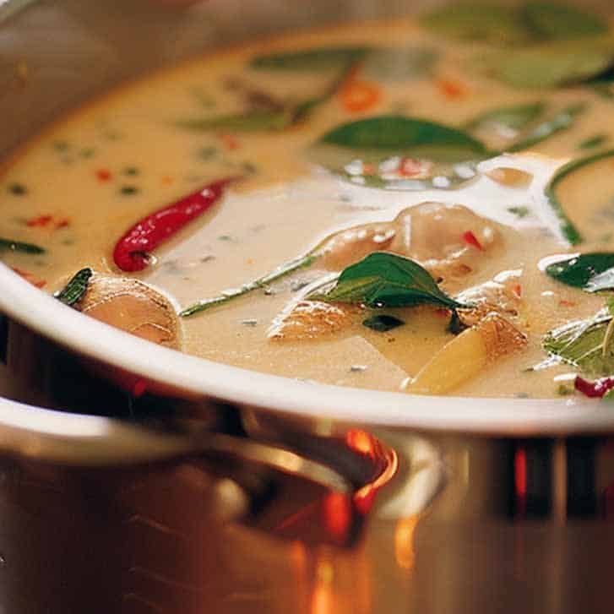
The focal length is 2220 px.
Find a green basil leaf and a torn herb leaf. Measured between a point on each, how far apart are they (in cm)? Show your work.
Green basil leaf: at (395, 146), depth ≈ 59.4 cm
Torn herb leaf: at (387, 285), depth ≈ 48.9 cm
Difference across the image ≈ 3.1 cm
Depth difference = 59.4 - 48.9 = 10.5 cm
Distance = sqrt(difference across the image^2 + depth difference^2) = sqrt(3.1^2 + 10.5^2) = 10.9 cm
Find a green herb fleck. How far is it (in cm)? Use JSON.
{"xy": [607, 343], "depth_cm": 47.4}
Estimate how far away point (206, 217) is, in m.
0.56
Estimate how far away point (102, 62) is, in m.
0.62
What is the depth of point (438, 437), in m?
0.38
